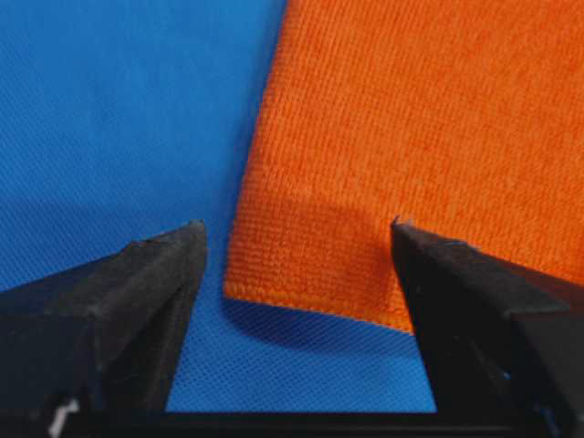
(1) I need to know: is the point at (71, 38) over 310 millimetres from the camera? Yes or no?
Solution: no
(2) Find the real distance, not the image one, between the point at (335, 181) and the point at (71, 38). Report lengths in millimeters.
Solution: approx 92 millimetres
(3) At what distance from the camera does the point at (105, 21) appear? Report lengths in millimeters.
Solution: 179 millimetres.
(4) From the viewpoint of this shot, is the point at (335, 181) under 430 millimetres away? Yes or no?
Solution: yes
(5) What's the distance from my viewpoint to the point at (81, 63)? Report lengths in millimeters.
Solution: I'd say 177 millimetres.
